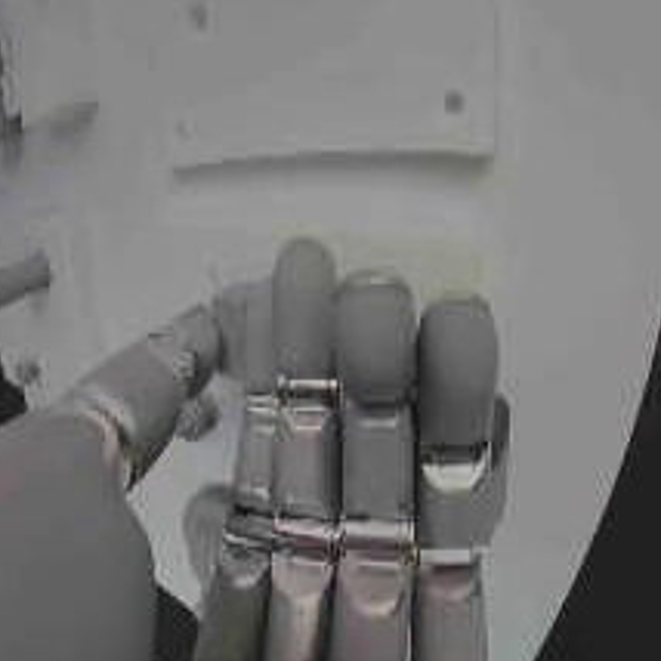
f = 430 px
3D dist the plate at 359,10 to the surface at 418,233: 50 mm
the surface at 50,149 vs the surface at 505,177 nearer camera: The surface at 505,177
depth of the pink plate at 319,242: No pink plate in this image
